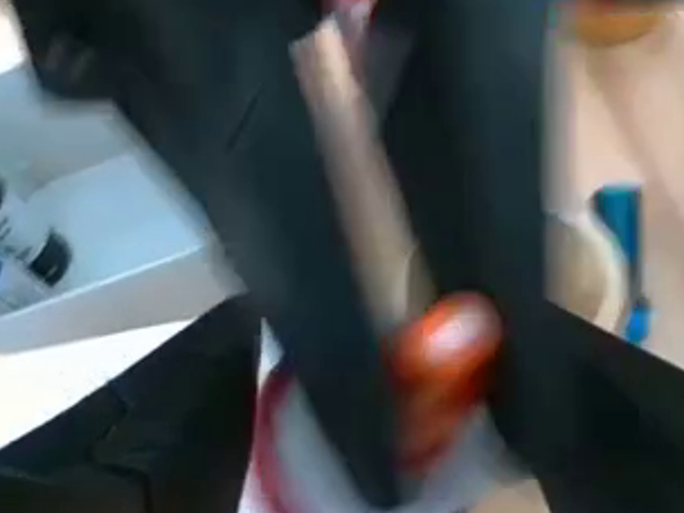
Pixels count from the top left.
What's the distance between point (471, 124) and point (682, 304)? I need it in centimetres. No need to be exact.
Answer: Just about 25cm.
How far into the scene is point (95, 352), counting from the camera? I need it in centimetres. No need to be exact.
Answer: About 35cm.
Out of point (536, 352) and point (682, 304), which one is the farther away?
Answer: Point (682, 304) sits farther back.
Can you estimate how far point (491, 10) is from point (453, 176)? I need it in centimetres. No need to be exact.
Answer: Around 2cm, point to point.
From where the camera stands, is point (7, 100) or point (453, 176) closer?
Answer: Point (453, 176).
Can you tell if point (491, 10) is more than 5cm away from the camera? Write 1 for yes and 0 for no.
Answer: 1
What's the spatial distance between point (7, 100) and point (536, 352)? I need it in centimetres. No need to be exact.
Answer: Looks like 37cm.
